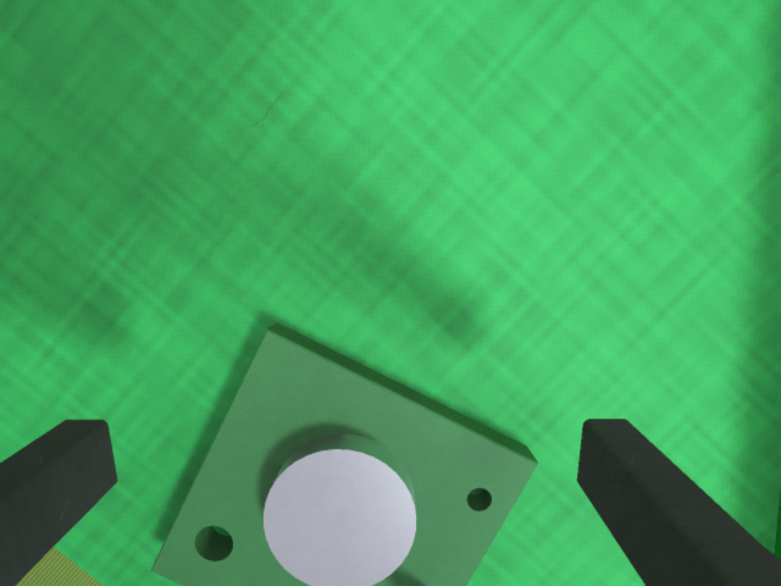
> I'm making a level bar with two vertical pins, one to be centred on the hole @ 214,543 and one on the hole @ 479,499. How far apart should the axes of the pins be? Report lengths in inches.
3.2
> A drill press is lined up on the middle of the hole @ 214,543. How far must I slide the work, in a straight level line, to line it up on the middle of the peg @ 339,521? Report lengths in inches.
1.6
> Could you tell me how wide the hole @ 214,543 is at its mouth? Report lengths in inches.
0.5
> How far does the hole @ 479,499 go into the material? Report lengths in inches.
0.3
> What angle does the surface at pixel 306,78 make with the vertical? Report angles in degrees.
90
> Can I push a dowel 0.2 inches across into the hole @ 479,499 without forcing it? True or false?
True.
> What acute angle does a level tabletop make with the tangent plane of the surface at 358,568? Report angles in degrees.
0
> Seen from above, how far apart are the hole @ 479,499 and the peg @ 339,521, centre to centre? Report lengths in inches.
1.6
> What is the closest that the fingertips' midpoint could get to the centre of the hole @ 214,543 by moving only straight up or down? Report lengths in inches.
2.6
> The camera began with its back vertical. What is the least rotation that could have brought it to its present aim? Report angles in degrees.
83
